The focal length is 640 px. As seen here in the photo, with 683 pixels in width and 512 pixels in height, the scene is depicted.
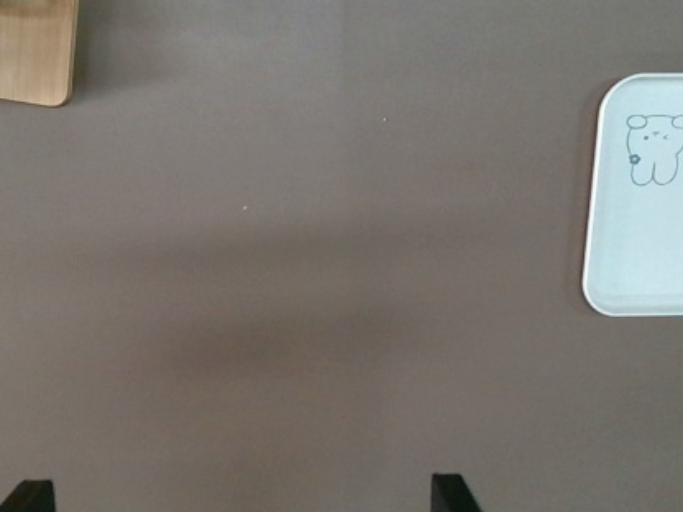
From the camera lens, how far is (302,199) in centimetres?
56.9

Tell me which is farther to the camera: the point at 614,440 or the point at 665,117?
the point at 614,440

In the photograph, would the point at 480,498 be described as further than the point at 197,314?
Yes

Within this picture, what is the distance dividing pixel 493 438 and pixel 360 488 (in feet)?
0.463

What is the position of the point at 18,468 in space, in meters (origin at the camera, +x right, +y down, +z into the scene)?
(-0.320, 0.212, 0.606)

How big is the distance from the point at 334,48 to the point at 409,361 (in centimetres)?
29.6

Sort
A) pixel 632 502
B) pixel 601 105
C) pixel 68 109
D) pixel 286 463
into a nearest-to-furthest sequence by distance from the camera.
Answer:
1. pixel 68 109
2. pixel 601 105
3. pixel 286 463
4. pixel 632 502

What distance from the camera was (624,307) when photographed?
62.1 cm

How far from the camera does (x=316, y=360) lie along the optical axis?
1.991 ft

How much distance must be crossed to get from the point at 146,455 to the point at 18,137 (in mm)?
325

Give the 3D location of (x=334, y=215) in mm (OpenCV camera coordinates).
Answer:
(-8, -36, 576)

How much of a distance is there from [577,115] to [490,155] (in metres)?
0.082

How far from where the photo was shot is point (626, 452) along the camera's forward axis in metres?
0.662

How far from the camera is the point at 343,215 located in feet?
1.891

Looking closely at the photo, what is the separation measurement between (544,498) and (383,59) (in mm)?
463

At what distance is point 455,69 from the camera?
0.556m

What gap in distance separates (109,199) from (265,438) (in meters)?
0.274

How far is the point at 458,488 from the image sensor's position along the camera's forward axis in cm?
14.6

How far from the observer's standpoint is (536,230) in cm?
59.7

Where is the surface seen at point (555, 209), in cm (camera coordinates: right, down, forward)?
(19.3, -4.3, 59.4)

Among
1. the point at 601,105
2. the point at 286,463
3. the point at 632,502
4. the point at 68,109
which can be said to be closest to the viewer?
the point at 68,109

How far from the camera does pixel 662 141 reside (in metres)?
0.587
